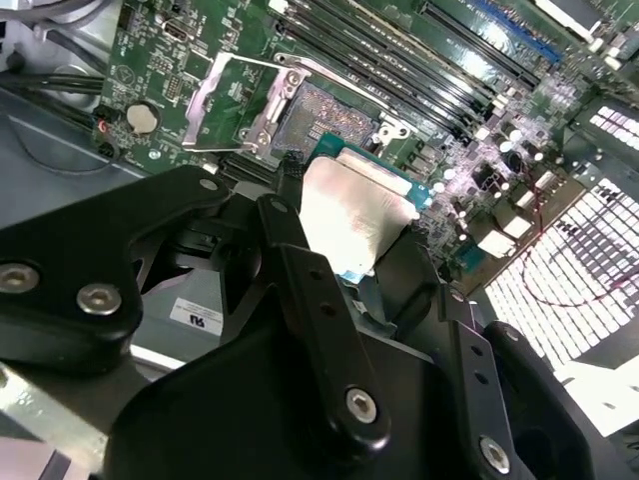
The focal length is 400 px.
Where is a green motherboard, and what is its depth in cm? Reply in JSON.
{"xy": [477, 85], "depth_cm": 24.8}
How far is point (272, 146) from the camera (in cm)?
27.7
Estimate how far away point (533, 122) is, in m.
0.268
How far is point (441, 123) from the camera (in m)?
0.268
